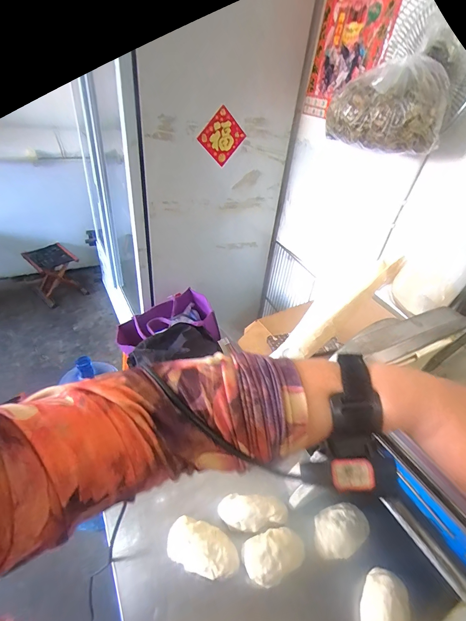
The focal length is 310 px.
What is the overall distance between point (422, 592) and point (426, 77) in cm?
86.8

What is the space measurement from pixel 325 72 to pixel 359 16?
0.467 feet

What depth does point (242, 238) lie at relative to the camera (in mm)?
1222

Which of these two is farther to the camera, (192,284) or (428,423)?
(192,284)

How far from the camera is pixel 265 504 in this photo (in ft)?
1.63

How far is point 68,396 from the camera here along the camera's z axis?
0.704 feet

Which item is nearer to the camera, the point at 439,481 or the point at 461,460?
the point at 461,460

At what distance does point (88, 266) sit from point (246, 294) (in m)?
1.40

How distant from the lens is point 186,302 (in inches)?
46.81

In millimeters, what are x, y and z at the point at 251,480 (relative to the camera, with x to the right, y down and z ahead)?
(33, 300, 554)

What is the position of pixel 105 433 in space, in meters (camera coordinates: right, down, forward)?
(-0.081, 0.078, 0.199)

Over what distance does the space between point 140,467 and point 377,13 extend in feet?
3.58

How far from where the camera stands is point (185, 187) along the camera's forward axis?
982 millimetres

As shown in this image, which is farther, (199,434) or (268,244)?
(268,244)

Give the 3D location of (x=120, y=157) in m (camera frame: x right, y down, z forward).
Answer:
(-0.729, -0.991, 2.031)

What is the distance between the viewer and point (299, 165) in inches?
44.58

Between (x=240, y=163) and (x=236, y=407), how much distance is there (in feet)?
3.28

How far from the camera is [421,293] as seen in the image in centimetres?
42.0

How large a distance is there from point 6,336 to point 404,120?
2.54 meters

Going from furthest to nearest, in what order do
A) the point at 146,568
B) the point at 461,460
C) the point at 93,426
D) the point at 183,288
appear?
the point at 183,288 → the point at 146,568 → the point at 461,460 → the point at 93,426

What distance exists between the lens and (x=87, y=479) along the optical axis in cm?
18.9

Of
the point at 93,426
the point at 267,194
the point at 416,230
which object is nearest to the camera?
the point at 93,426

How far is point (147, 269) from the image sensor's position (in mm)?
1155
